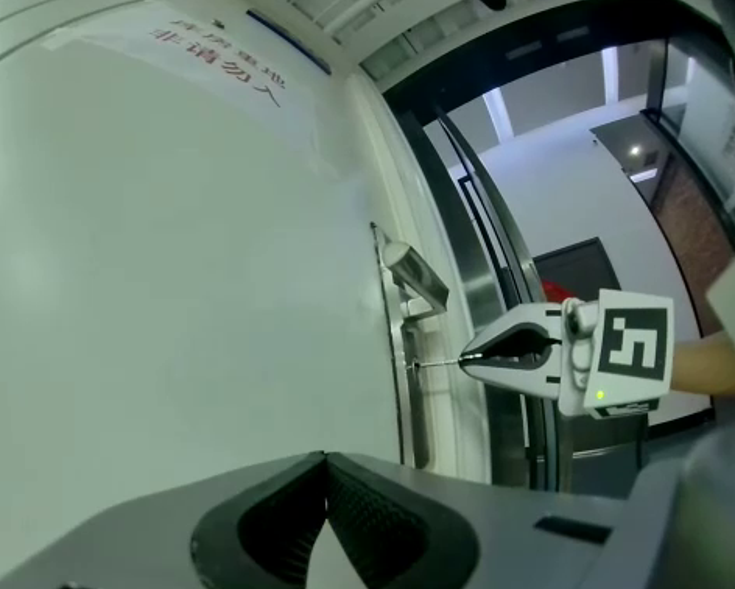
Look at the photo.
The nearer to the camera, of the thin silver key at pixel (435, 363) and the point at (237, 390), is the point at (237, 390).
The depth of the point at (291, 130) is 259 mm.
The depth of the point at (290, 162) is 229 mm.
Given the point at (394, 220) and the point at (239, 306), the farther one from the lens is the point at (394, 220).
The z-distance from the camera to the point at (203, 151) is 141 mm.
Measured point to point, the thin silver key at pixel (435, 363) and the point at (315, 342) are 190 mm apart.
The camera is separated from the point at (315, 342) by 169 mm.
